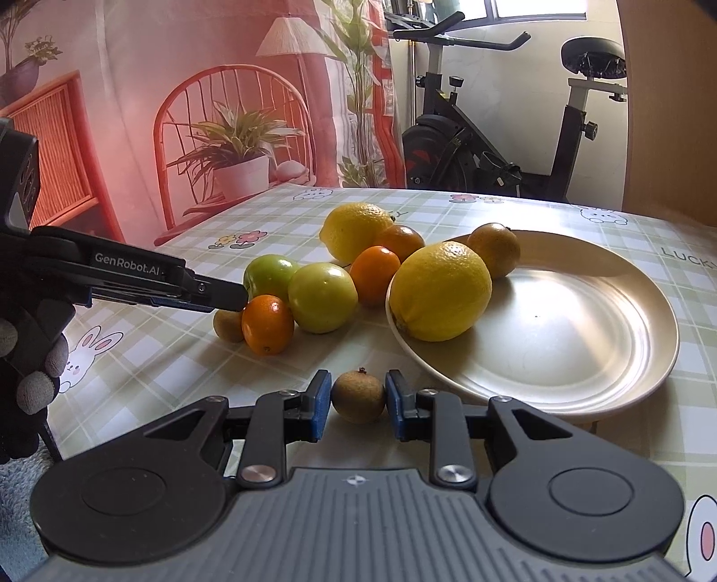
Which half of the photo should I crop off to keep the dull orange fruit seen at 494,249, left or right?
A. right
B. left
B. left
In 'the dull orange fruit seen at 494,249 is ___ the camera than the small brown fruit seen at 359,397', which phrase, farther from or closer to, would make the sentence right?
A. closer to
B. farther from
B. farther from
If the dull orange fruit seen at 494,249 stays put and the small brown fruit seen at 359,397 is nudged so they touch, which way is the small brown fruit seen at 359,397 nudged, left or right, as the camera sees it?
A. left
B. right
B. right
